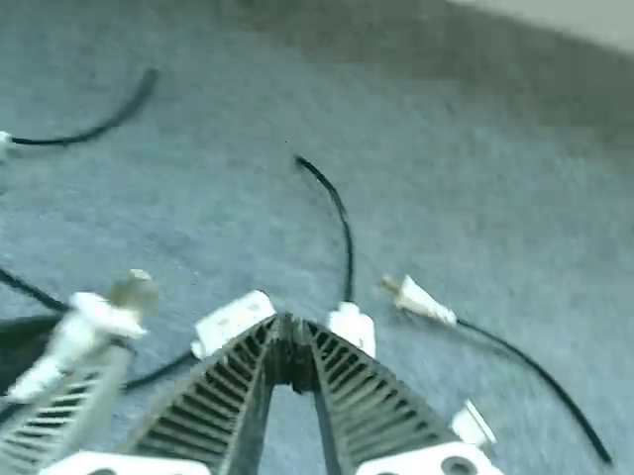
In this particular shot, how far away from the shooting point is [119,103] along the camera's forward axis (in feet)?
1.14

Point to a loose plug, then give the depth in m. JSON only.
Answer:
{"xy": [416, 299], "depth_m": 0.306}

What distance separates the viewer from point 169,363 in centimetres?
29.0

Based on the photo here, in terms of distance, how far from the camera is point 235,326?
0.952ft

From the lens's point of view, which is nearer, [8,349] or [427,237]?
[8,349]

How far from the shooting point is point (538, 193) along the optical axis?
1.112ft

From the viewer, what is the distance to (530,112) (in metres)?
0.36

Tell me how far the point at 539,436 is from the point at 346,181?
215 millimetres

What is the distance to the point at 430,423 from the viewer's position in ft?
0.28

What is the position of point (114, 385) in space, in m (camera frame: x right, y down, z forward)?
(-0.067, 0.046, 0.140)

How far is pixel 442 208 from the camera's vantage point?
333mm

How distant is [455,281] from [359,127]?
140 mm

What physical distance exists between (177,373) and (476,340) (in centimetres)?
19.9

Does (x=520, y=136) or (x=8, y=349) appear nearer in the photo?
(x=8, y=349)

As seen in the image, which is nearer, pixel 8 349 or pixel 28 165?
pixel 8 349

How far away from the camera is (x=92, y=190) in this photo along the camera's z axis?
32.6cm

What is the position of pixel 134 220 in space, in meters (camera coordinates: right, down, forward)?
(-0.140, -0.013, 0.320)

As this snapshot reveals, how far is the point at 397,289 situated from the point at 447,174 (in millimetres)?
99
